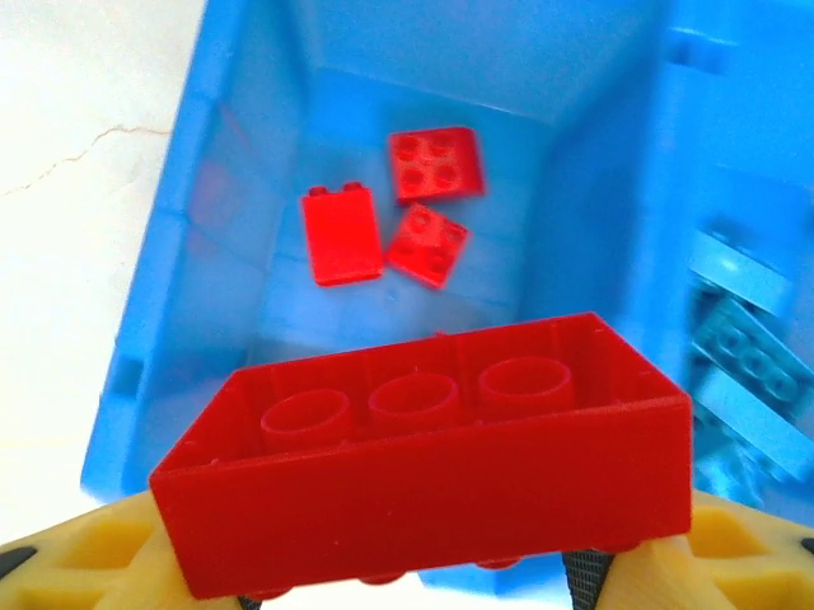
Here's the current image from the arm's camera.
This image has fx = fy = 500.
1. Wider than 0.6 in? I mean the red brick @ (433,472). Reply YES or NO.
YES
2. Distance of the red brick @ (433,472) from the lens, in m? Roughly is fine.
0.06
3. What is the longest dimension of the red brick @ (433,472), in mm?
62
